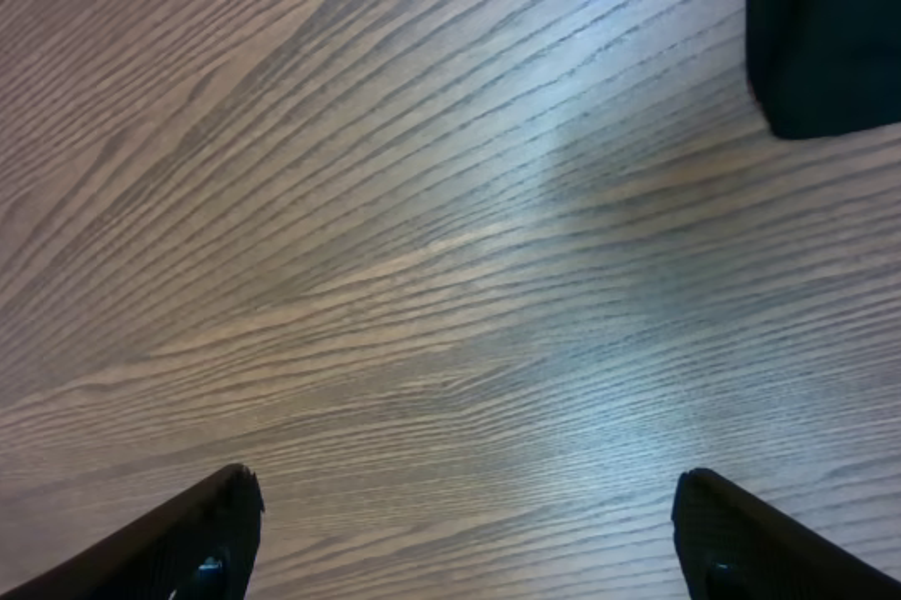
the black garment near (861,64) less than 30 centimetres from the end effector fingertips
yes

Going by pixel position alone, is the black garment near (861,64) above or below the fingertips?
above

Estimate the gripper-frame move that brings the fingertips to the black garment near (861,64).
13.2 centimetres right, then 6.8 centimetres up, then 12.6 centimetres forward

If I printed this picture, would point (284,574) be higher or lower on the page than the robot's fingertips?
lower

